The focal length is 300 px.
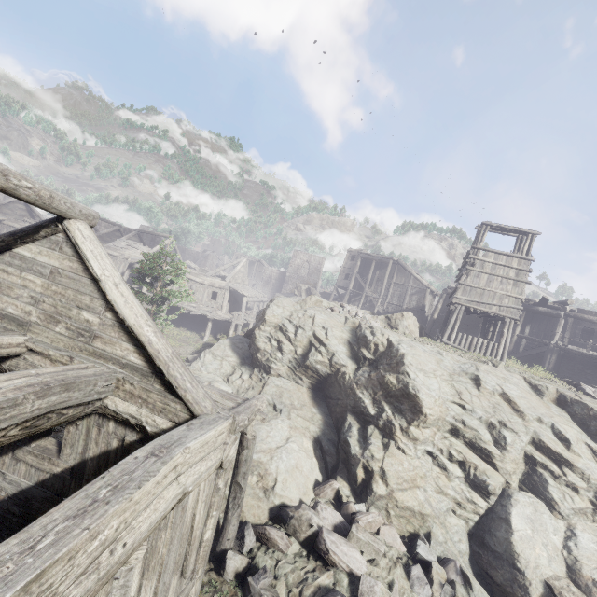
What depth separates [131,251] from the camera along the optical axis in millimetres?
31891

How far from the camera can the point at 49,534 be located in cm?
230

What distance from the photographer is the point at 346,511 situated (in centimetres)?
933

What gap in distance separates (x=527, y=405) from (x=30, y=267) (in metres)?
16.1

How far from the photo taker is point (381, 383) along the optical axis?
39.0ft

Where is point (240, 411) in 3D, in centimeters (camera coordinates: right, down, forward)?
(-112, 217, 573)

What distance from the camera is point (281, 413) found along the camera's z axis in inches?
514

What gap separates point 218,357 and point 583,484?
1593 cm

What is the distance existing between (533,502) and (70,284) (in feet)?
48.3

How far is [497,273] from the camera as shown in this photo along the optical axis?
730 inches

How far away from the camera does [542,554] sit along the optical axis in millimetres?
8641

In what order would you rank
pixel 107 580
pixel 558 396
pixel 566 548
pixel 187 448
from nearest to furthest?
pixel 107 580 < pixel 187 448 < pixel 566 548 < pixel 558 396

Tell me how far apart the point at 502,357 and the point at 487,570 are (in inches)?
479

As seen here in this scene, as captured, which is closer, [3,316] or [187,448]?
[187,448]

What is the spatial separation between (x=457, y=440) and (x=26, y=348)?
12.8 m

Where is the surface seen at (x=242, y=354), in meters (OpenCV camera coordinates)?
(-3.26, 3.26, 17.22)

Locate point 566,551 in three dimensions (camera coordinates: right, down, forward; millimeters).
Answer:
(7854, 7417, 8742)

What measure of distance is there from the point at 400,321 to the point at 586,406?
29.5 feet

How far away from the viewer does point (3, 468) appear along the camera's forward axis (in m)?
6.17

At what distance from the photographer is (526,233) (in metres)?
19.4

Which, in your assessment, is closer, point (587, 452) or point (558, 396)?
point (587, 452)

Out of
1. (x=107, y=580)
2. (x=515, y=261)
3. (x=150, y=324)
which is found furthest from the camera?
(x=515, y=261)

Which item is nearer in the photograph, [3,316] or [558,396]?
[3,316]
